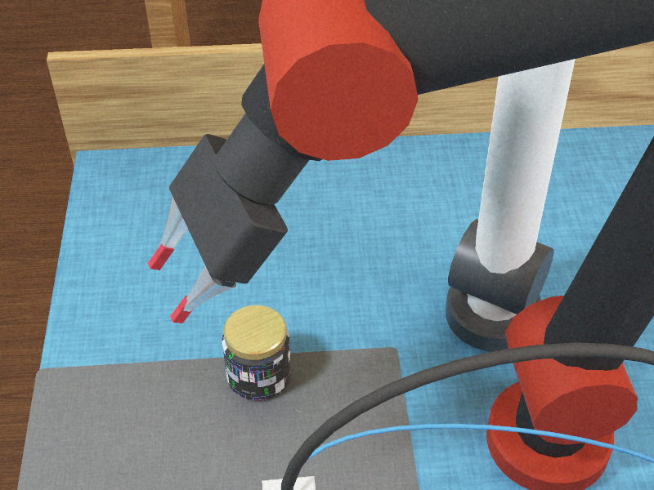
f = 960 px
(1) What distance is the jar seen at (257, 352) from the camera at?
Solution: about 110.4 cm
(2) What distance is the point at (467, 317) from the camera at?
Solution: about 121.9 cm
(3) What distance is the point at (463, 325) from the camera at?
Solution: about 121.4 cm
